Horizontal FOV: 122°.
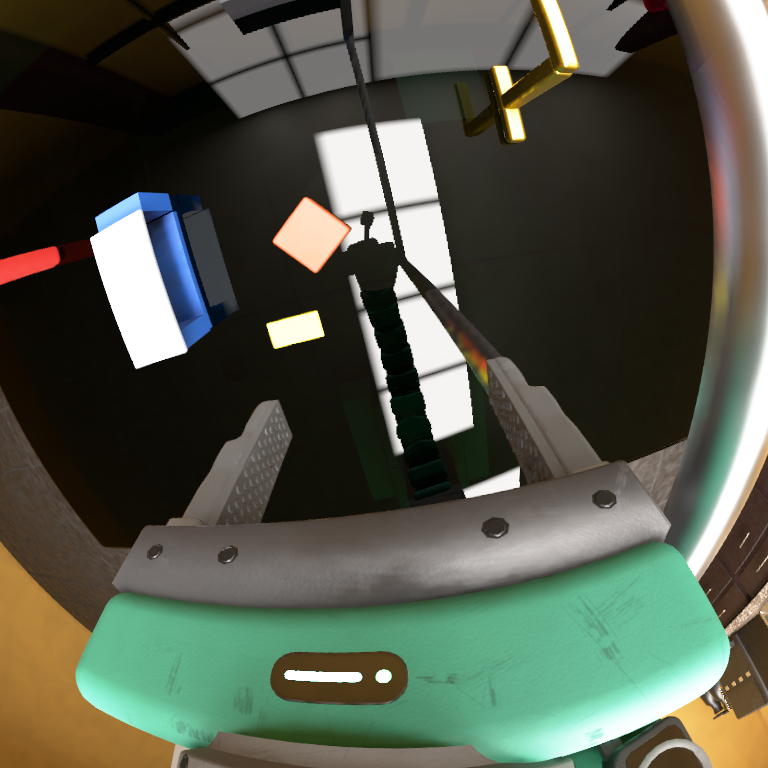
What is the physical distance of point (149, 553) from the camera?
0.203 feet

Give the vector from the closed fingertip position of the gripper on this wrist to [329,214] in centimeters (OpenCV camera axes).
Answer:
(-5.1, -16.6, 15.8)

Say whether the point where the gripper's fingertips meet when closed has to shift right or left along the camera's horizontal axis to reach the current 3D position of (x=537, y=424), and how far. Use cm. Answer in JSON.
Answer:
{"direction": "right", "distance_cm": 4.5}

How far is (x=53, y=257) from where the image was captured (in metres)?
0.303

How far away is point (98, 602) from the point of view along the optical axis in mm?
2107

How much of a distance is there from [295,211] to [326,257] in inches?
2.15

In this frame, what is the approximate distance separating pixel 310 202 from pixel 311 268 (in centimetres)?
6.5

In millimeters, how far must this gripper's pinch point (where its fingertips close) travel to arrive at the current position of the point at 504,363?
53

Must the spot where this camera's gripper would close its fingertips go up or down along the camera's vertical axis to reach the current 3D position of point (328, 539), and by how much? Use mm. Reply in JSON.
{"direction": "down", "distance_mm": 21}

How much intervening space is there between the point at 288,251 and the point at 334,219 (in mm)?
54

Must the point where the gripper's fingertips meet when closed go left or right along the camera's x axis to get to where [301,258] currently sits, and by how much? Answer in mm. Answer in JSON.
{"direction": "left", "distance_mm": 79}

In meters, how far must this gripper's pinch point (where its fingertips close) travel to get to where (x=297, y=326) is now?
0.257

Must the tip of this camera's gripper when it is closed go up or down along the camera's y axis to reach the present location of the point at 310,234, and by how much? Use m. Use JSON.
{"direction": "up", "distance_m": 0.148}

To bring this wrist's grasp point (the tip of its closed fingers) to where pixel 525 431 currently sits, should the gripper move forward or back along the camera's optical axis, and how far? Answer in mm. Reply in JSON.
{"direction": "back", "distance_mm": 54}

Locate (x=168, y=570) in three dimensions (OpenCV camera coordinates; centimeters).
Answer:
(-4.4, 3.8, 5.8)

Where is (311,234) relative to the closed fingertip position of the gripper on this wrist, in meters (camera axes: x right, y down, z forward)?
(-0.068, -0.148, 0.164)

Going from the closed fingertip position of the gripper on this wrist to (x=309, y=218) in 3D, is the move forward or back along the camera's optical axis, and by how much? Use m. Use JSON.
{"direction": "forward", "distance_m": 0.157}

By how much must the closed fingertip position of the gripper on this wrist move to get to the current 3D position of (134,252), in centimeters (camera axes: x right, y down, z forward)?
(-22.9, -12.8, 10.8)

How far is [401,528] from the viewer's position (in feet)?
0.198

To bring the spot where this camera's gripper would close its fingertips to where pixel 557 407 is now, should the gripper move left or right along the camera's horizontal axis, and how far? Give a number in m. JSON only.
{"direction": "right", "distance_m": 0.054}
